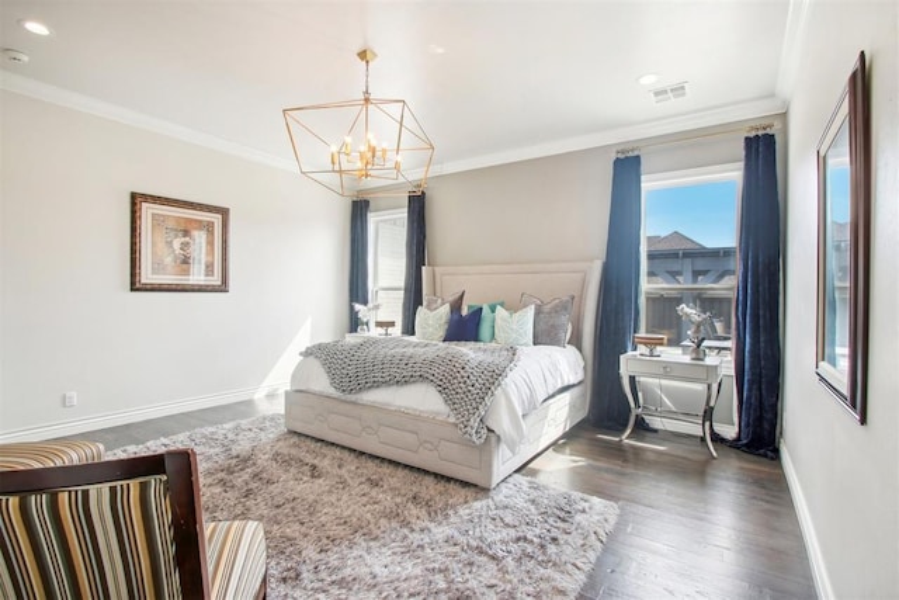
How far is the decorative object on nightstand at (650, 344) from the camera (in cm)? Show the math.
Opposite edges: (633, 341), (667, 341)
Actual size ≈ 27.7 cm
Size in pixels = 667 − 633 = 34 px
Focal length ≈ 430 px
Depth = focal length × actual size ÷ size in pixels = 430 × 27.7 ÷ 34 = 350.3 cm
